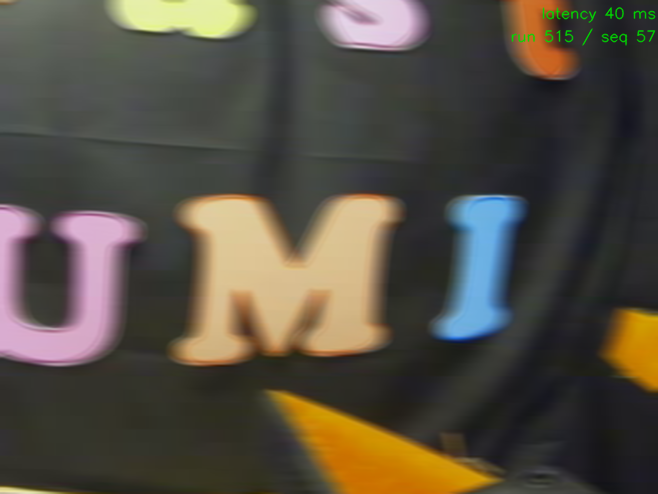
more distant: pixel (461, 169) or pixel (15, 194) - Pixel (461, 169)
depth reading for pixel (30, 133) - 68.2 cm
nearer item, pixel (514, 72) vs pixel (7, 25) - Pixel (7, 25)
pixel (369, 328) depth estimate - 87.5 cm
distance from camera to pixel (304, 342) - 84.0 cm
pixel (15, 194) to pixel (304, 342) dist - 52.1 cm
